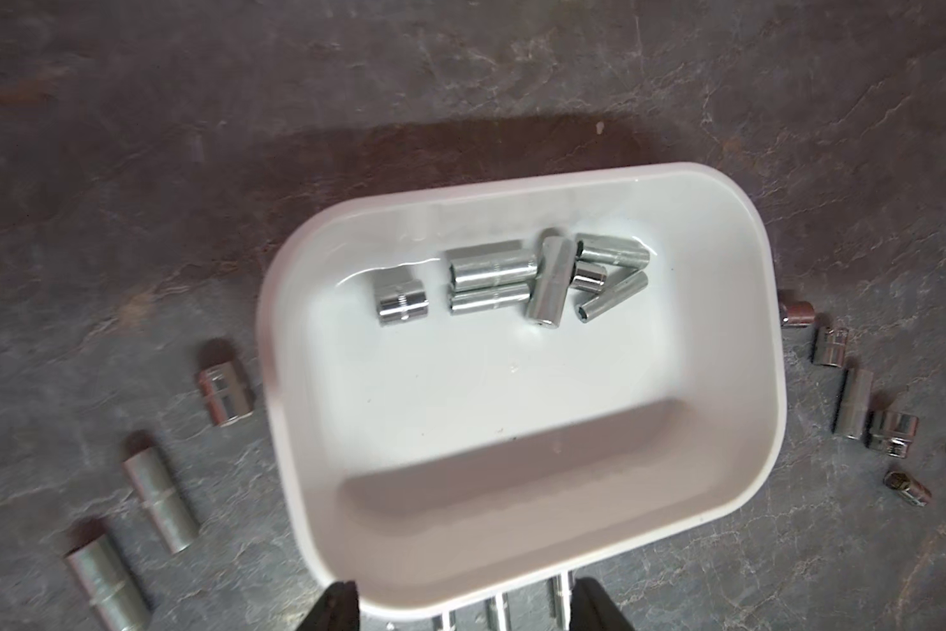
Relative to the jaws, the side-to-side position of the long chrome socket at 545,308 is 5 cm to the right.
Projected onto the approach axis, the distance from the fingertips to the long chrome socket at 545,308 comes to 16 cm.
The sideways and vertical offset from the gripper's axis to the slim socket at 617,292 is 9 cm to the right and 0 cm up.
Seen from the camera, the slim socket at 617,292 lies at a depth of 26 cm.
